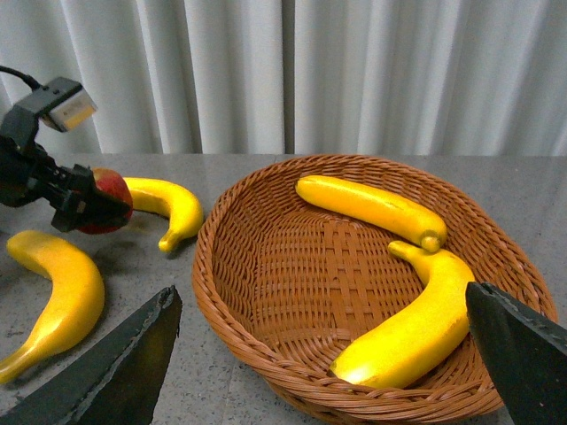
Quick one: depth of the point at (268, 267)? Answer in a sentence.
Answer:
From where the picture was taken, the point at (268, 267) is about 34.3 cm away.
how far apart the point at (222, 372) and the point at (356, 318)
Answer in a sentence.
Answer:
A string stretched from the point at (222, 372) to the point at (356, 318) would measure 11.3 cm.
What is the depth value of the point at (254, 302)? Answer in a sentence.
Answer:
The photo places the point at (254, 302) at a depth of 30.4 cm.
how far away is the point at (356, 66) from the camera in this shot
Answer in a sentence.
Answer:
From the lens, the point at (356, 66) is about 59.5 cm away.
